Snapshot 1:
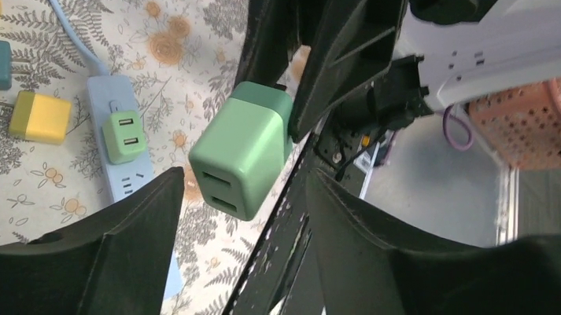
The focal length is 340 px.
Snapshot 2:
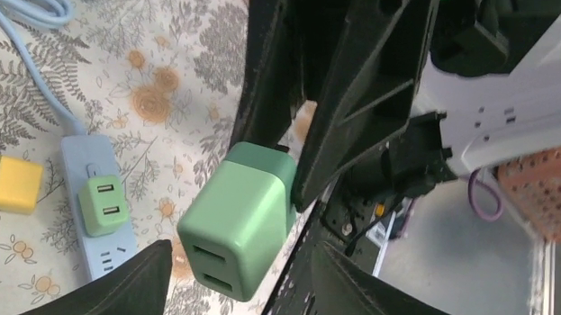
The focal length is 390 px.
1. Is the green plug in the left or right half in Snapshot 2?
left
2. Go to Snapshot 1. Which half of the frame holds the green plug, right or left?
left
